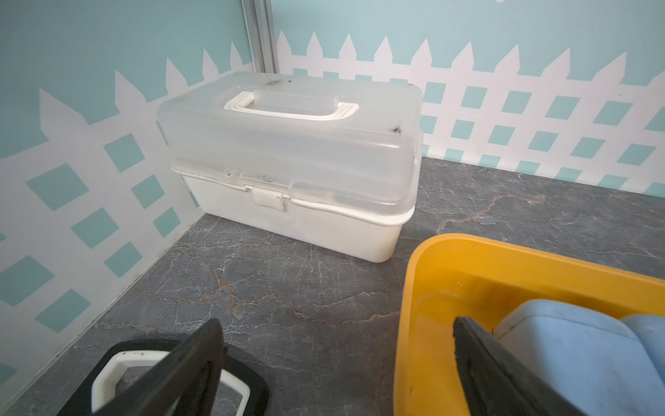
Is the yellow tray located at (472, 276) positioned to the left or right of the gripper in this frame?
right
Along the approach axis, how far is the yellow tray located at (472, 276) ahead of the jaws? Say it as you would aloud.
four inches
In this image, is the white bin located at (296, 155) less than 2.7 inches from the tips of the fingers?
no
